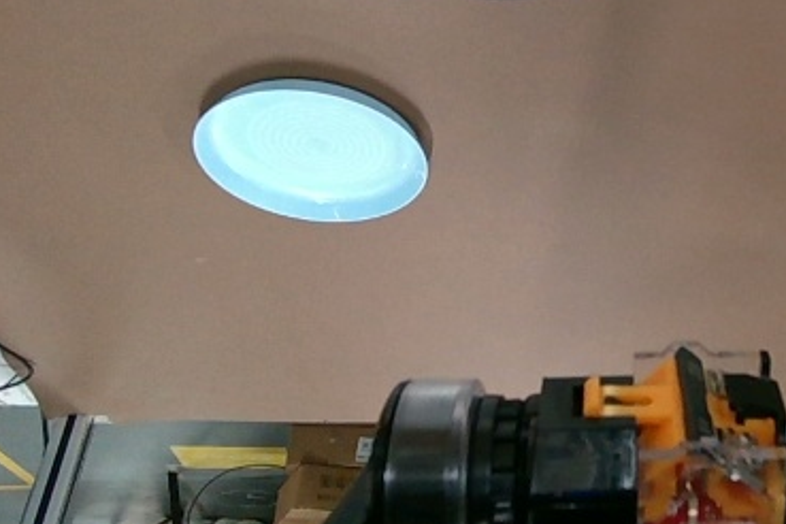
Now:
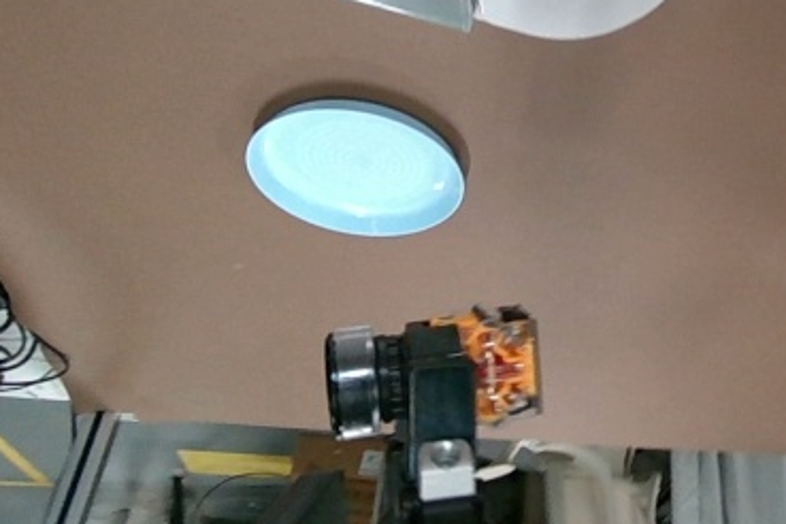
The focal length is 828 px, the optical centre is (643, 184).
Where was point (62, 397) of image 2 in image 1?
[31, 402]
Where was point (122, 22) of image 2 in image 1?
[44, 4]
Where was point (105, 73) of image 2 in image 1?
[33, 61]
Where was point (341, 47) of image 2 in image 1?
[285, 23]
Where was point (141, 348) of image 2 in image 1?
[108, 348]
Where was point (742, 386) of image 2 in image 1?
hidden
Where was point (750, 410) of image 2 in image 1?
hidden
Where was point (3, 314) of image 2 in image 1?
out of view
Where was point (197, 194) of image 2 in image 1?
[147, 187]
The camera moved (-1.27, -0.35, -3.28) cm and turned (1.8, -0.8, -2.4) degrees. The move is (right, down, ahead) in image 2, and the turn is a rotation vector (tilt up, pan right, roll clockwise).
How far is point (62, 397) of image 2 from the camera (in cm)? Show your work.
Same point in image 1: (31, 402)
Lens distortion: too large to triangulate
Depth by eye ≈ 113.8 cm
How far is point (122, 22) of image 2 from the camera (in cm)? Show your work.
Same point in image 1: (44, 4)
Lens distortion: too large to triangulate
Depth by eye ≈ 59.4 cm
